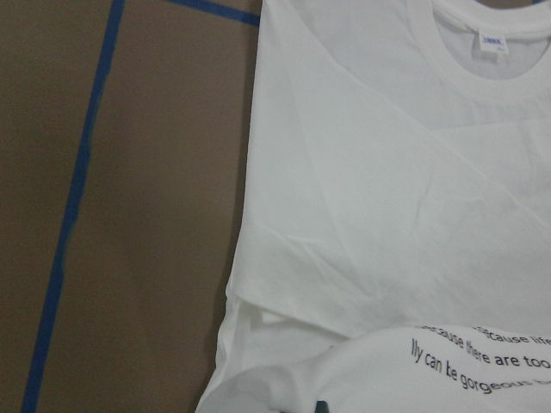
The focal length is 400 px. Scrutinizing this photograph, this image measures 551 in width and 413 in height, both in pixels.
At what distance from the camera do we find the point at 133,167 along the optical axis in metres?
0.321

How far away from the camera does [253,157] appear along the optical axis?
0.338 m

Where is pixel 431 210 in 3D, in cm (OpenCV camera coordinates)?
(14.3, 0.1, 36.7)

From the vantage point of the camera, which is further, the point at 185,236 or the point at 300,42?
the point at 300,42

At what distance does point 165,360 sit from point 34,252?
0.129 m

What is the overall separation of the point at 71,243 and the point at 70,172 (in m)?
0.055

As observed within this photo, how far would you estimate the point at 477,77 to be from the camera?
0.388 m

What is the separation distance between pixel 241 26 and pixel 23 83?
181mm

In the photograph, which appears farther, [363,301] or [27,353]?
[363,301]

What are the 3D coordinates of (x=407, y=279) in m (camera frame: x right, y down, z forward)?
(0.117, 0.063, 0.357)

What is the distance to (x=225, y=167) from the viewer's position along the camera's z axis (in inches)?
13.22

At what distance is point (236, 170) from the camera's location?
337 mm

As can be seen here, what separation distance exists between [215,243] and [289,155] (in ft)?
0.323

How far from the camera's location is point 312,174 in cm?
34.8

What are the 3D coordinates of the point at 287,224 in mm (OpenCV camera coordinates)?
(10, 14, 340)

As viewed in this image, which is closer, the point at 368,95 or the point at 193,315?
the point at 193,315

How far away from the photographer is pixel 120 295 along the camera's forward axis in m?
0.311

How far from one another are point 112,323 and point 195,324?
0.063m

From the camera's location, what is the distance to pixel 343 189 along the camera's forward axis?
0.353 metres

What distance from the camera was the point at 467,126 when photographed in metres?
0.382

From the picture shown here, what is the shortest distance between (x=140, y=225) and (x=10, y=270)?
0.321ft
